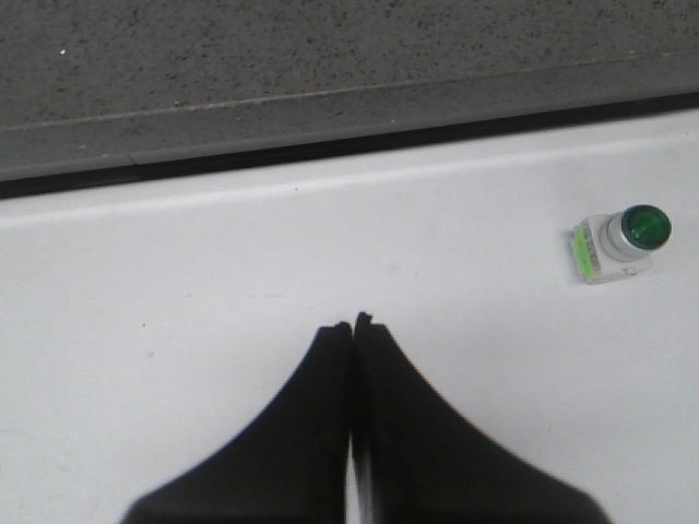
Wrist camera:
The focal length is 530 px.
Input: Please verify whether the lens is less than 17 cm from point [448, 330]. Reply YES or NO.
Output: NO.
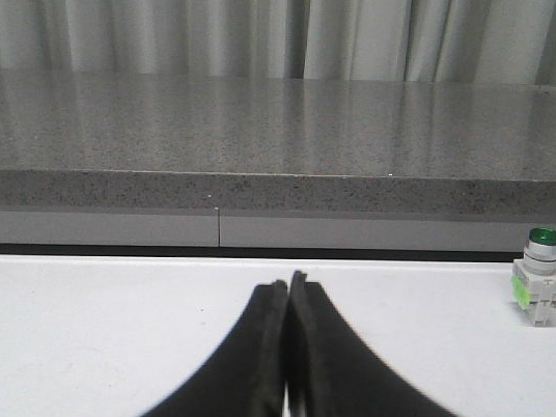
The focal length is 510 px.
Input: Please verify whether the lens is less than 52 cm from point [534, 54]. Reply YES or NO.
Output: NO.
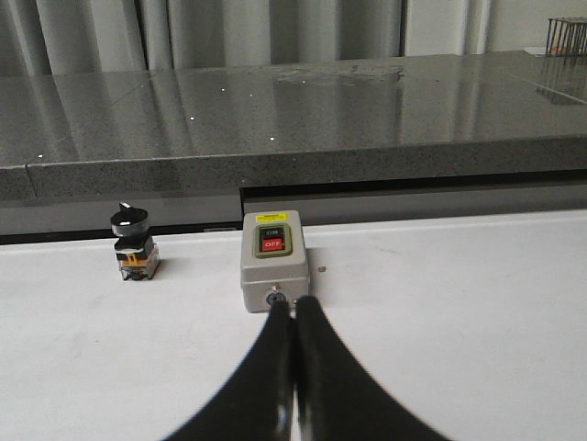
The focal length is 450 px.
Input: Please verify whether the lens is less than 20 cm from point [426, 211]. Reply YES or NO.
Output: NO.
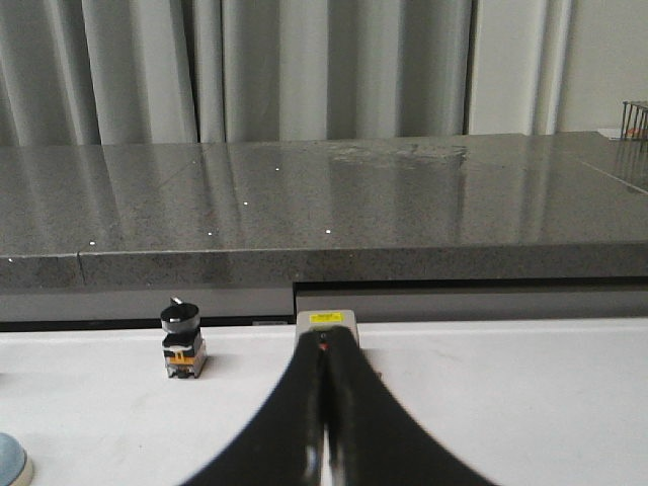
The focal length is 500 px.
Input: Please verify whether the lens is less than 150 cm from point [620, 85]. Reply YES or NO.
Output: YES.
